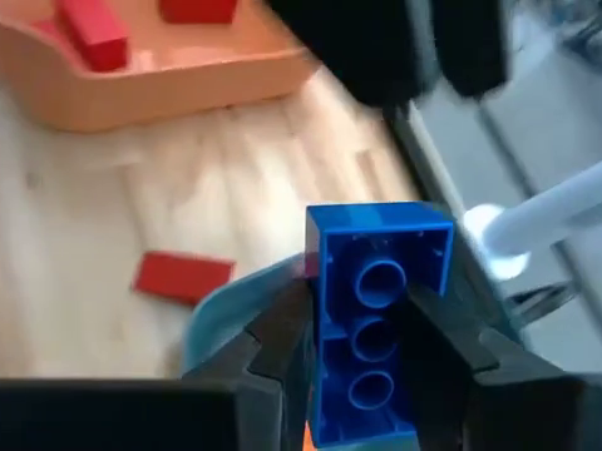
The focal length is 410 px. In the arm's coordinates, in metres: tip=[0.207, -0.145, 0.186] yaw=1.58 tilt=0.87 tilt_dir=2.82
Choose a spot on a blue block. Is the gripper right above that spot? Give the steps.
Blue block: pixel (378, 312)
Going straight down, the gripper lands at: (345, 297)
Gap right in the image ≈ 0.003 m
Gap up in the image ≈ -0.007 m
Image right, in the arm's axes = (cos(yaw), sin(yaw)) = (cos(1.58), sin(1.58)) = (-0.009, 1.000)
Image up, in the arm's axes = (-sin(yaw), cos(yaw)) = (-1.000, -0.009)
Move = gap right × image right + gap up × image up = 0.003 × (-0.009, 1.000) + (-0.007) × (-1.000, -0.009) = (0.007, 0.003) m
Goal = tip + move = (0.207, -0.145) + (0.007, 0.003) = (0.214, -0.142) m
Length of the move = √(0.007² + 0.003²) = 0.008 m
Lined up (within 0.02 m)? 0.008 < 0.02, so yes
